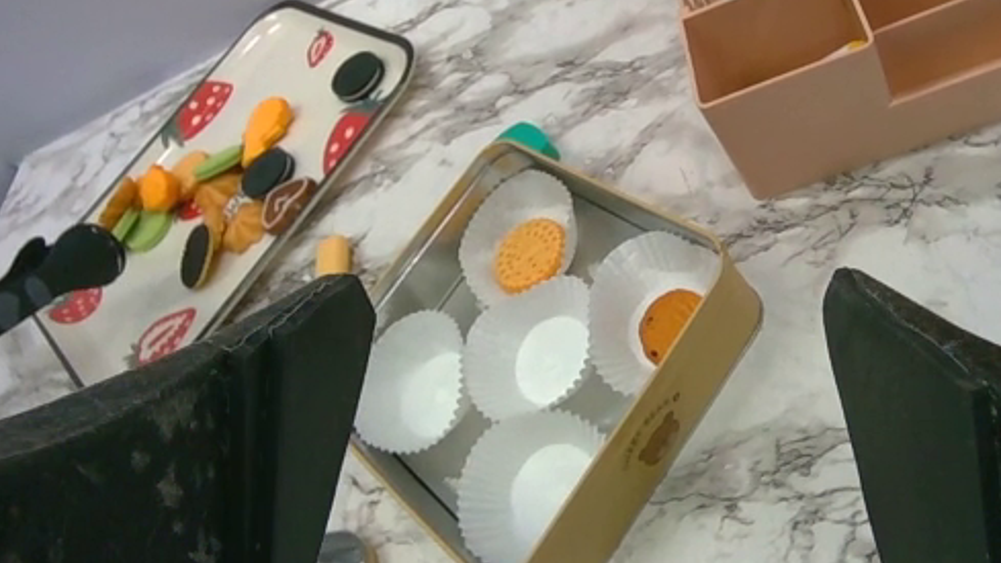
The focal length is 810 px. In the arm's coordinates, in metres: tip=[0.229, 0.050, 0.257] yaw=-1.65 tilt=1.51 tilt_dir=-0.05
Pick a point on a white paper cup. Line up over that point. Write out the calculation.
White paper cup: at (529, 459)
Where the gripper would land: (864, 556)
Gap right in the image ≈ -0.155 m
Gap up in the image ≈ 0.059 m
Image right, in the arm's axes = (cos(yaw), sin(yaw)) = (cos(-1.65), sin(-1.65)) = (-0.079, -0.997)
Image up, in the arm's axes = (-sin(yaw), cos(yaw)) = (0.997, -0.079)
Move = gap right × image right + gap up × image up = -0.155 × (-0.079, -0.997) + 0.059 × (0.997, -0.079) = (0.071, 0.150) m
New position = tip + move = (0.229, 0.050) + (0.071, 0.150) = (0.300, 0.200) m
Length of the move = √(0.071² + 0.150²) = 0.166 m
Lined up already (within 0.02 m)? 0.166 ≥ 0.02, so no
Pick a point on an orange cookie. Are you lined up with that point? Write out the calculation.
Orange cookie: at (529, 254)
Where the gripper would land: (864, 556)
Gap right in the image ≈ -0.155 m
Gap up in the image ≈ 0.173 m
Image right, in the arm's axes = (cos(yaw), sin(yaw)) = (cos(-1.65), sin(-1.65)) = (-0.079, -0.997)
Image up, in the arm's axes = (-sin(yaw), cos(yaw)) = (0.997, -0.079)
Move = gap right × image right + gap up × image up = -0.155 × (-0.079, -0.997) + 0.173 × (0.997, -0.079) = (0.185, 0.141) m
New position = tip + move = (0.229, 0.050) + (0.185, 0.141) = (0.414, 0.191) m
Length of the move = √(0.185² + 0.141²) = 0.233 m
Lined up (within 0.02 m)? 0.233 ≥ 0.02, so no
